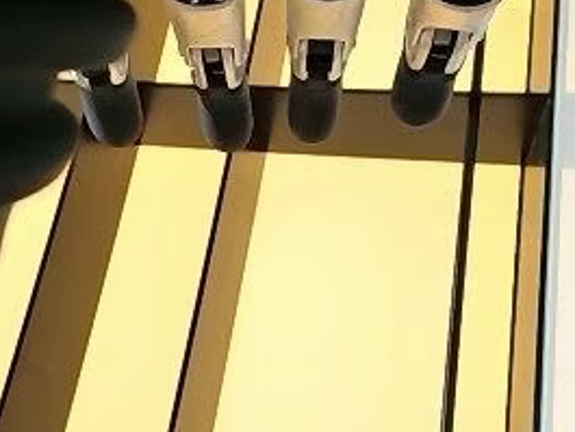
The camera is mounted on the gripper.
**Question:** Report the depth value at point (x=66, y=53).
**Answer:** about 6 cm

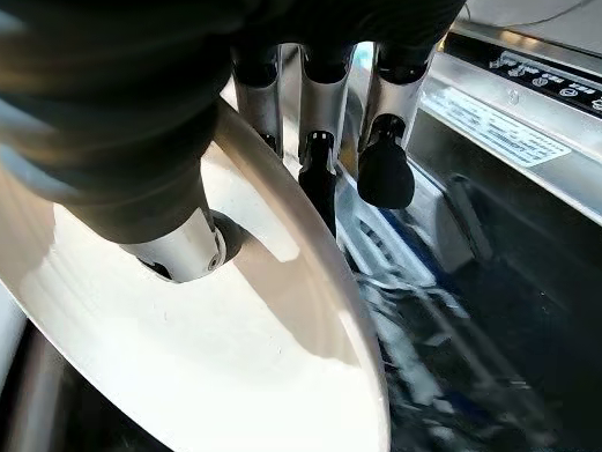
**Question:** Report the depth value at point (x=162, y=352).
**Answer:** about 20 cm

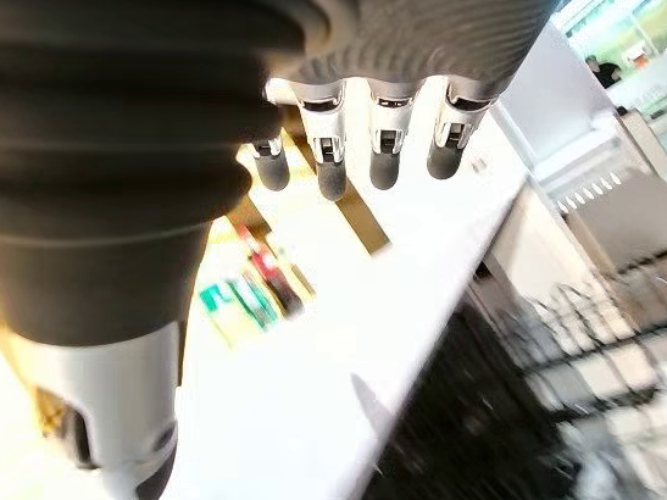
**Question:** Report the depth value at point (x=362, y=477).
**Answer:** about 12 cm

